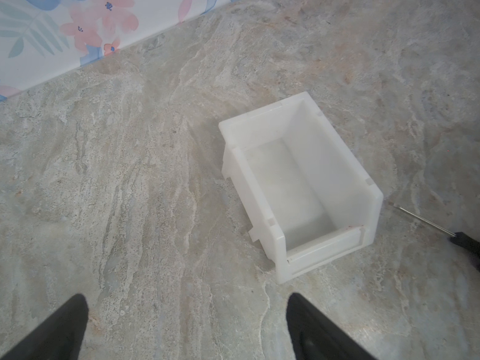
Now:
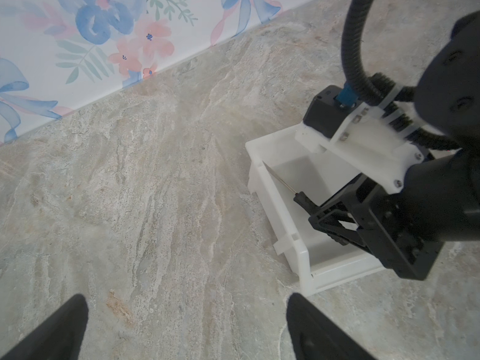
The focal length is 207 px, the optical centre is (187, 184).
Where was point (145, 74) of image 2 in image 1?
[107, 51]
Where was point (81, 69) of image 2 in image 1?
[26, 40]
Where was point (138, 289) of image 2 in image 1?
[106, 290]
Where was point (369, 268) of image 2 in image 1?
[343, 249]
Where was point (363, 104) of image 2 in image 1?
moved
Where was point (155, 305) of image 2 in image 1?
[126, 306]
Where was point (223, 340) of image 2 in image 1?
[202, 336]
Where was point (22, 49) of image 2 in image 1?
out of view
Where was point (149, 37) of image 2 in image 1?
[109, 6]
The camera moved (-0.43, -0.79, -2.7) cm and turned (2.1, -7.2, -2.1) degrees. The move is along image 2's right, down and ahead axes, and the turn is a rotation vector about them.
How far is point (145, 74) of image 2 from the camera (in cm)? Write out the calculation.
In image 1: (107, 51)
Lens distortion: small, but non-square pixels can throw off triangulation
Estimated depth ≈ 47.4 cm
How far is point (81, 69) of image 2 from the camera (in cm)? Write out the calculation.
In image 1: (26, 40)
Lens distortion: small, but non-square pixels can throw off triangulation
Estimated depth ≈ 42.1 cm
